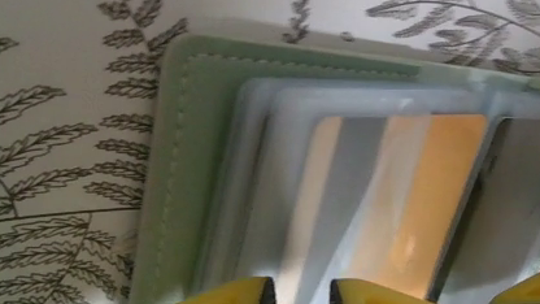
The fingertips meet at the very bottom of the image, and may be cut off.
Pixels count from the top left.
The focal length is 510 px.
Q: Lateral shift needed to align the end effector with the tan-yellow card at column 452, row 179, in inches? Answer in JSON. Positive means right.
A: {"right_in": 1.5}
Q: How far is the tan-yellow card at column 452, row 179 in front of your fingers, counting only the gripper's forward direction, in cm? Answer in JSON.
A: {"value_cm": 3.6}
